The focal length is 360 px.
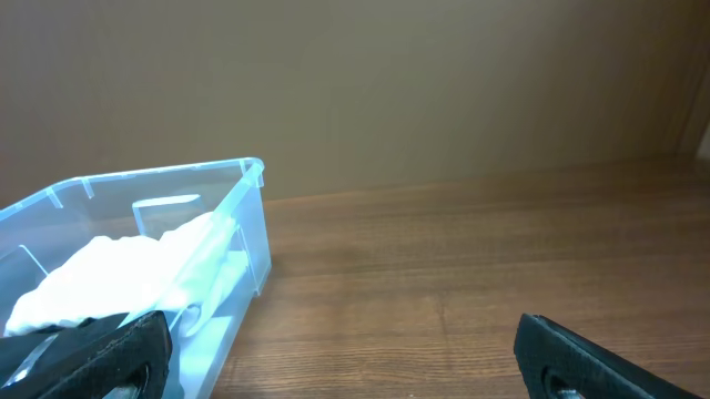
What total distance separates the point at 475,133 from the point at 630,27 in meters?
0.253

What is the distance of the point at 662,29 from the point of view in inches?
20.11

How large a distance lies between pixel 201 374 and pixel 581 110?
0.628 m

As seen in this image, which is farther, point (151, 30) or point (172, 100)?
point (172, 100)

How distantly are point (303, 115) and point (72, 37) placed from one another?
358 mm

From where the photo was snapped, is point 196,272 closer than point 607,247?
Yes

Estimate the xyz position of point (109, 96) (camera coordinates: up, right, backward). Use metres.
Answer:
(0.163, -0.389, -0.572)

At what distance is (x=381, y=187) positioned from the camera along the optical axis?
62.9 centimetres

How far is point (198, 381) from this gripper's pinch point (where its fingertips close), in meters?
0.248

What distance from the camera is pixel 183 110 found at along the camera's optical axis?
58.0 centimetres

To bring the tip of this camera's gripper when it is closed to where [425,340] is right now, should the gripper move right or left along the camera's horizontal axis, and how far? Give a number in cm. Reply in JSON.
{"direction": "right", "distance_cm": 6.6}

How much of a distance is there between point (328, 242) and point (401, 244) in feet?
0.323

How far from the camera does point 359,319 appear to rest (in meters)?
0.354

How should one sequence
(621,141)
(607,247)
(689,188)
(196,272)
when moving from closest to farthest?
(196,272) → (607,247) → (689,188) → (621,141)

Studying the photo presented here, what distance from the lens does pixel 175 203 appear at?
443 millimetres

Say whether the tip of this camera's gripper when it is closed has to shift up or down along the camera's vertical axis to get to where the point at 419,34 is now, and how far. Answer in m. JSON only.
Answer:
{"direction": "up", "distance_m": 0.271}

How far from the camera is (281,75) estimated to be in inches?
21.65

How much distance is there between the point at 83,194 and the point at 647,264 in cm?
65.4

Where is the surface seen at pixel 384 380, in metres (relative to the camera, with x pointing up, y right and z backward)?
(-0.147, 0.026, -0.289)

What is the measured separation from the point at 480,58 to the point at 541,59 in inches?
3.60

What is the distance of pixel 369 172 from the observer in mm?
623

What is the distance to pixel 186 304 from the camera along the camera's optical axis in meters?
0.248

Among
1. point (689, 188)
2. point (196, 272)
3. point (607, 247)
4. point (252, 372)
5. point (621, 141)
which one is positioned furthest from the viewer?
point (621, 141)

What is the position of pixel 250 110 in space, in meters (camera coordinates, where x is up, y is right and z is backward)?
(0.141, -0.163, -0.577)

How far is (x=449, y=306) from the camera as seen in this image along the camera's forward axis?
1.160 ft

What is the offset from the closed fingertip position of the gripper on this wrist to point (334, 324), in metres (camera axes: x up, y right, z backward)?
(-0.089, -0.017, -0.257)

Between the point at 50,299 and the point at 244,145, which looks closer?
the point at 50,299
